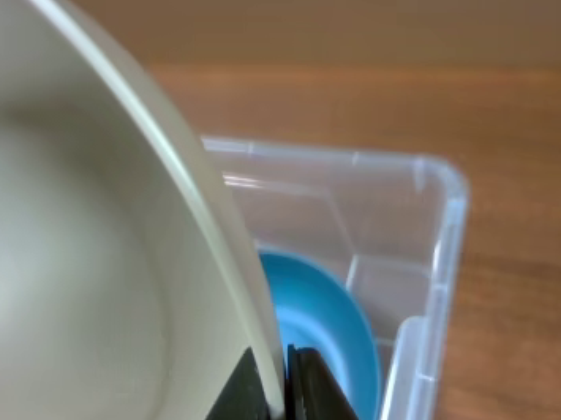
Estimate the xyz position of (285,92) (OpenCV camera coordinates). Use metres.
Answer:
(0.006, -0.137, 0.589)

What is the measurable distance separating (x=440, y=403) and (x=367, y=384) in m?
0.065

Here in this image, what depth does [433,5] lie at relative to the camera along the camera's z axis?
0.478m

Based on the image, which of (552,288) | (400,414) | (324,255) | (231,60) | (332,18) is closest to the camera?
(400,414)

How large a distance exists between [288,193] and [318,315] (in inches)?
3.76

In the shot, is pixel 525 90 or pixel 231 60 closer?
pixel 525 90

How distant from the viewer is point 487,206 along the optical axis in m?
0.442

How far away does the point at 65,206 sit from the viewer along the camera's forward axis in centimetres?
13.5

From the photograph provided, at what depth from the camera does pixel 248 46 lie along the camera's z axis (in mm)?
607

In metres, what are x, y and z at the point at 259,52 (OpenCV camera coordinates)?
(-0.025, -0.190, 0.611)

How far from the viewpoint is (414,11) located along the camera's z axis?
0.493m

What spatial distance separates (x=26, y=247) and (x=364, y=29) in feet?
1.535

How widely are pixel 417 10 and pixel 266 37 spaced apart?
0.179 metres

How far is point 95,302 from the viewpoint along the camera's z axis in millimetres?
142

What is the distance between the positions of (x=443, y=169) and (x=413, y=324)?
9.5 cm

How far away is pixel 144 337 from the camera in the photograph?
141 millimetres

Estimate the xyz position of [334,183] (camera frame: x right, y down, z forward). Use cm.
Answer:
(3.9, -1.9, 37.0)

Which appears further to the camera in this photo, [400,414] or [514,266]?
[514,266]

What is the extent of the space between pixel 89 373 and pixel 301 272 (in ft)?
0.842

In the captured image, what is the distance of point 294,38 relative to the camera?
22.60 inches

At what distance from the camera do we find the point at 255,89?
607 mm

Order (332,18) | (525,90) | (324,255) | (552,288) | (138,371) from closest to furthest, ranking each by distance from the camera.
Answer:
1. (138,371)
2. (552,288)
3. (324,255)
4. (525,90)
5. (332,18)

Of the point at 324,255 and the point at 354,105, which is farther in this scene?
the point at 354,105
